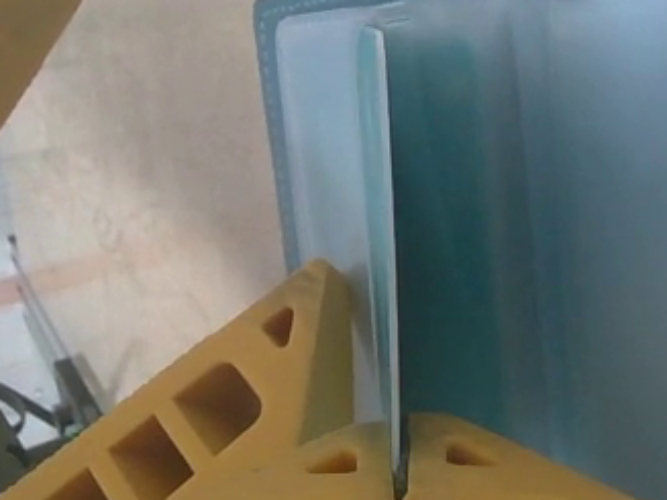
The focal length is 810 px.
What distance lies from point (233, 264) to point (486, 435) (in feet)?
0.450

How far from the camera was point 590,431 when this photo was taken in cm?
10.5

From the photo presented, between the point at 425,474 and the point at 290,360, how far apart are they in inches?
1.84

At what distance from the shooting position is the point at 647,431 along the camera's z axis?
9.6 centimetres

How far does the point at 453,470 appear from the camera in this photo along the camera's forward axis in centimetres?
7.9

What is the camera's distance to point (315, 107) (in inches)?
5.69

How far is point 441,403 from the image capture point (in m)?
0.119

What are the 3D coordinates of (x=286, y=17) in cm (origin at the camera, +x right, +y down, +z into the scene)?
(-0.9, -4.4, 14.8)

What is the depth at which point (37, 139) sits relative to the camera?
46.3 cm

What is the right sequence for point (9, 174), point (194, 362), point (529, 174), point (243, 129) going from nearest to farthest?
point (529, 174), point (194, 362), point (243, 129), point (9, 174)

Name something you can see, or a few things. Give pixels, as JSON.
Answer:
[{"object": "card", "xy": [382, 235]}]

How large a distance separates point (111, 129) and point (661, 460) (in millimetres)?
248

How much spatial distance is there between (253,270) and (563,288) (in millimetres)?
113

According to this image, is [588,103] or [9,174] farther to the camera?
[9,174]

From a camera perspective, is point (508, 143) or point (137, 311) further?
point (137, 311)

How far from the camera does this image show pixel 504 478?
0.077 metres

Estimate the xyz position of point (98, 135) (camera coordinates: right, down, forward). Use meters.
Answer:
(-0.091, -0.045, 0.319)

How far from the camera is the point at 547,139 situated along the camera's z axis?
0.098 meters
